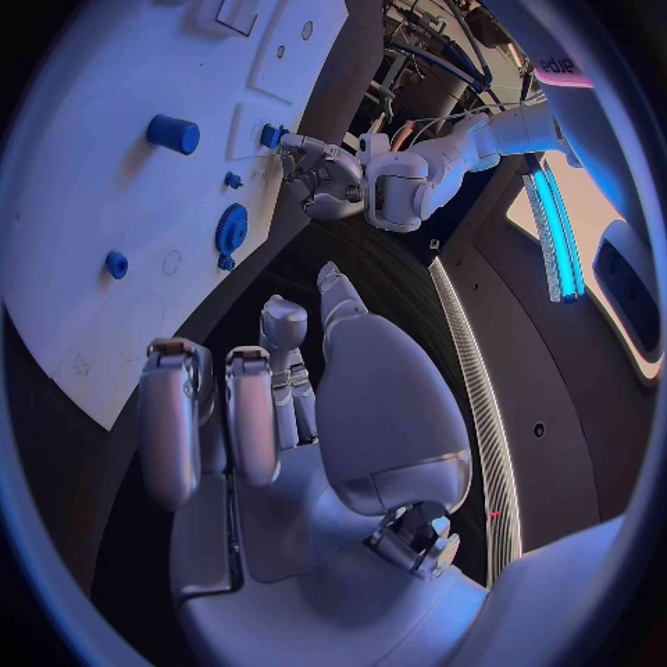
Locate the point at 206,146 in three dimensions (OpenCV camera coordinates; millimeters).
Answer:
(-115, -141, 120)

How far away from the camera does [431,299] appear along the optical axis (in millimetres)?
2249

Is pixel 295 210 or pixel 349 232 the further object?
pixel 349 232

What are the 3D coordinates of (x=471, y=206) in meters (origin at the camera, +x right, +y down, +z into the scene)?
(2.342, -1.662, 2.266)

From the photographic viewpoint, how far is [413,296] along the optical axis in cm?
187.2

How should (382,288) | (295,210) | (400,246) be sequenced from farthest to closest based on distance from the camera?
(400,246) → (382,288) → (295,210)

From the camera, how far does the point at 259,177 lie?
24.3 centimetres

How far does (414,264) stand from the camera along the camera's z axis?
8.597ft

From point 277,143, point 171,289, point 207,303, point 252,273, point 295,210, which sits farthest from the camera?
point 295,210

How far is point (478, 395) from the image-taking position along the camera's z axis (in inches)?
56.89

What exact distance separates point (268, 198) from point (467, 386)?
2.12 meters

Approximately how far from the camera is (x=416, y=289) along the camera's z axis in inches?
80.17

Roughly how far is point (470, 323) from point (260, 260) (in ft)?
7.95

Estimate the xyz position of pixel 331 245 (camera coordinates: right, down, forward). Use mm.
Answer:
(22, -555, 1419)

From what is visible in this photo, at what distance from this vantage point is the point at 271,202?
0.34 meters

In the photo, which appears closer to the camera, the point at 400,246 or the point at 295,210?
the point at 295,210

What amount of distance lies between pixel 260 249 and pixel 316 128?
263mm

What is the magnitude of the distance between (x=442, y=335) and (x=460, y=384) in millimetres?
489

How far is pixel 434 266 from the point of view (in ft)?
9.81

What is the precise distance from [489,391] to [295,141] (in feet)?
6.92

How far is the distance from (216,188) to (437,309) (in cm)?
252.5

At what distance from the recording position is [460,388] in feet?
4.93

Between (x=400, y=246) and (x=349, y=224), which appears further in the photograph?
(x=400, y=246)
